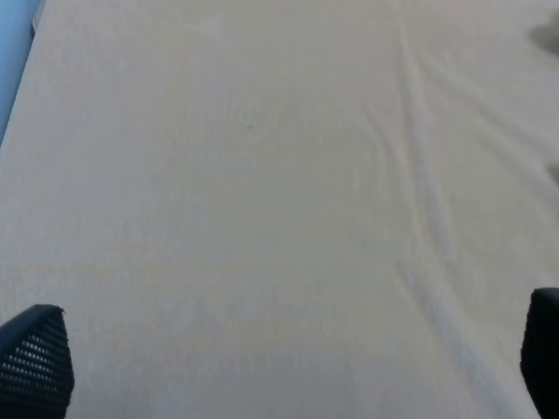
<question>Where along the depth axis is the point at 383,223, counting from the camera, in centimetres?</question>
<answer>42.1 centimetres or so.</answer>
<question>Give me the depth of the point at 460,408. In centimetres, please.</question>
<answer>Close to 34.5 centimetres.</answer>
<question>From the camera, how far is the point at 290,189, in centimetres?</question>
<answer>Estimated at 44.6 centimetres.</answer>
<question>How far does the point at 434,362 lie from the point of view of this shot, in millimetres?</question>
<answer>362 millimetres.</answer>
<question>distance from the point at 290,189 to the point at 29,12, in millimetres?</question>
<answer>Around 353 millimetres, point to point.</answer>
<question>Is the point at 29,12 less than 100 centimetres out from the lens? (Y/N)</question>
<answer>Y</answer>
